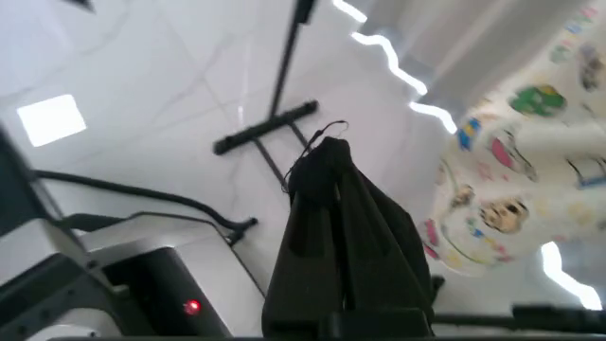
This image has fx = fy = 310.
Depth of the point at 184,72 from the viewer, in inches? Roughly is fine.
Roughly 43 inches from the viewpoint.
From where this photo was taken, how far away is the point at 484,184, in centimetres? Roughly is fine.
33 centimetres or so.
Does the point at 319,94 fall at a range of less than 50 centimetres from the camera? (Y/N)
N
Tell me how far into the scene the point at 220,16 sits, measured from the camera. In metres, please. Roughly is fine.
It's 1.20 metres away.
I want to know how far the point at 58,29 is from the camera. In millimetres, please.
It's roughly 1044 millimetres from the lens.
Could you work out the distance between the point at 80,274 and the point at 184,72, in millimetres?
881 millimetres
